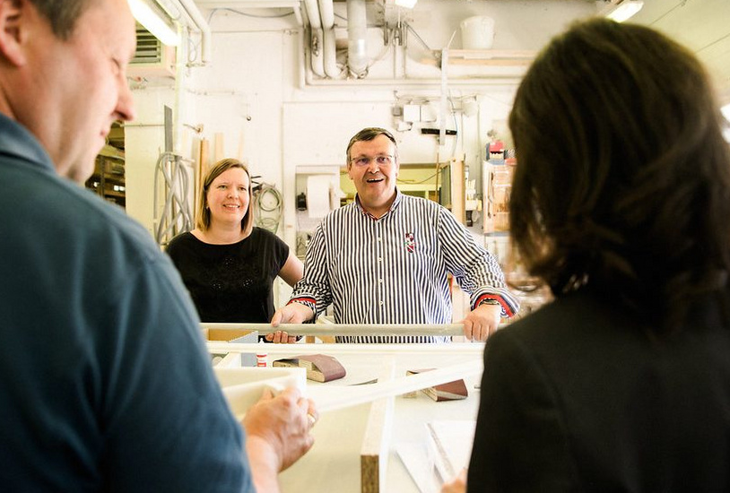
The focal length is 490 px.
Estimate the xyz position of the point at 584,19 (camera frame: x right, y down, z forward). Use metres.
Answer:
(0.31, -0.32, 0.68)

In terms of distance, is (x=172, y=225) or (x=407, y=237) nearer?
(x=407, y=237)

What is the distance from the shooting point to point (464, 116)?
4977mm

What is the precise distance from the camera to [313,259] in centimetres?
253

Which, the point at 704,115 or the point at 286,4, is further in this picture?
the point at 286,4

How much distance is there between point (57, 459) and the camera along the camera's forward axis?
1.64ft

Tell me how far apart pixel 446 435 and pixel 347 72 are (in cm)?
426

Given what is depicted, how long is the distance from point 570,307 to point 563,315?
0.02 m

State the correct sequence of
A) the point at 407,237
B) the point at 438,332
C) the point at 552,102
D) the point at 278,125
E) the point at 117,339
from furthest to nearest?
the point at 278,125 → the point at 407,237 → the point at 438,332 → the point at 552,102 → the point at 117,339

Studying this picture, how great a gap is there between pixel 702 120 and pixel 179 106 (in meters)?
4.25

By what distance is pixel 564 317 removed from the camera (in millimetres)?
564

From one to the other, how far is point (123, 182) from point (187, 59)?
2427mm

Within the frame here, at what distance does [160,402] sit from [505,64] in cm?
494

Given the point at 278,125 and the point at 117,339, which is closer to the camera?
the point at 117,339

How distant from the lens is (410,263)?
2.43m

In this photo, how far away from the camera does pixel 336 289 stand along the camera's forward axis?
8.29 feet

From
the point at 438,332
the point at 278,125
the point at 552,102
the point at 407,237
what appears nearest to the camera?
the point at 552,102

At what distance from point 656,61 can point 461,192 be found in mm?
4109

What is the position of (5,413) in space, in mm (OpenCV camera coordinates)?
(-345, 160, 478)

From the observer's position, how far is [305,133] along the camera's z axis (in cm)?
492

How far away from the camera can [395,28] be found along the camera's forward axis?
485 centimetres

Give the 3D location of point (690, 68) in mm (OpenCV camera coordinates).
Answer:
(401, -220, 594)

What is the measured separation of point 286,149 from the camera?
491 centimetres
